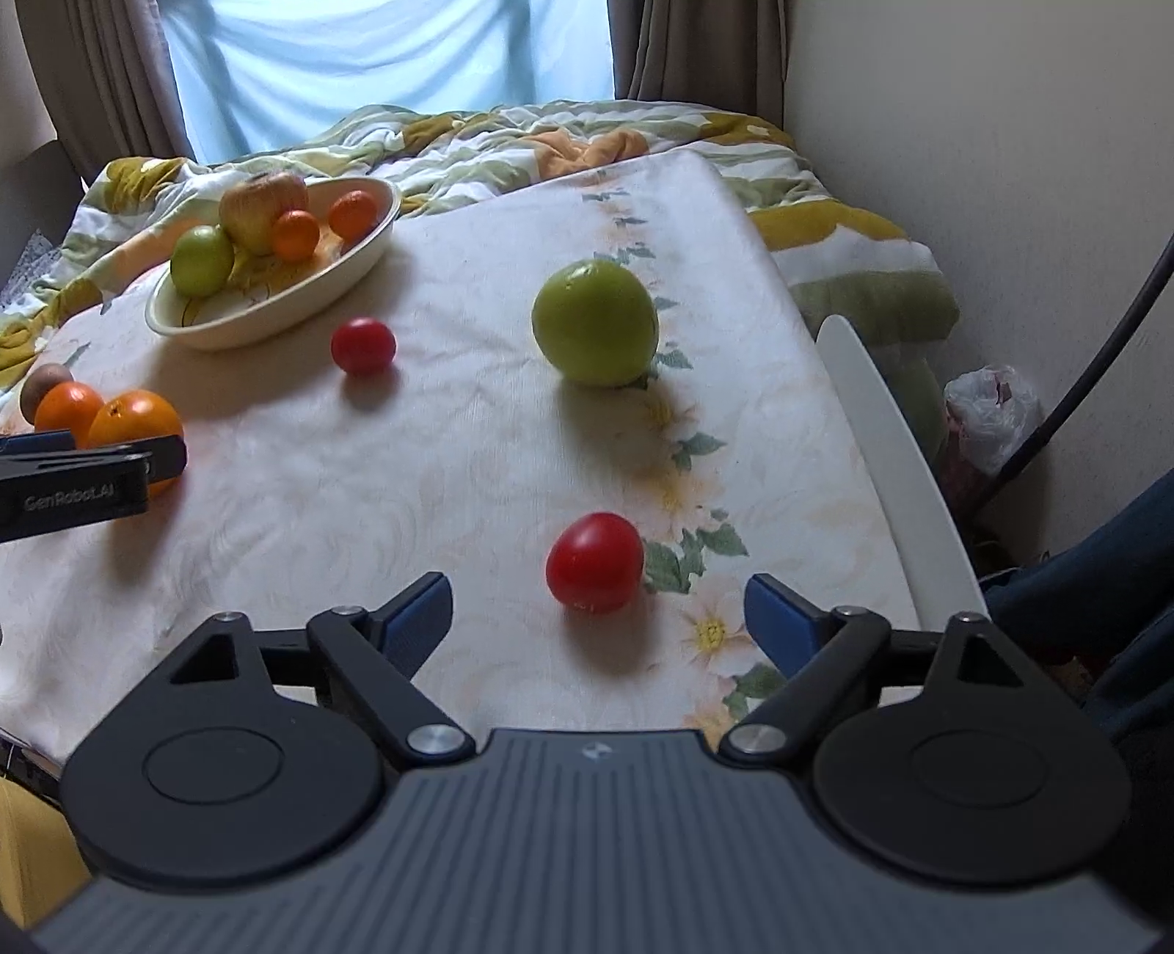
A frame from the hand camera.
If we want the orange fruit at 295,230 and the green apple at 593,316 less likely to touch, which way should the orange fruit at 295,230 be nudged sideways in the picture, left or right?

Left.

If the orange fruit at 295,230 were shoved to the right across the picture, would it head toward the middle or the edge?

The middle.

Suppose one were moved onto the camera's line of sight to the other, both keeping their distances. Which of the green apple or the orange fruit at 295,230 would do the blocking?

The green apple.

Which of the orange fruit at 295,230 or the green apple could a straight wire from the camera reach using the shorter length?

The green apple.

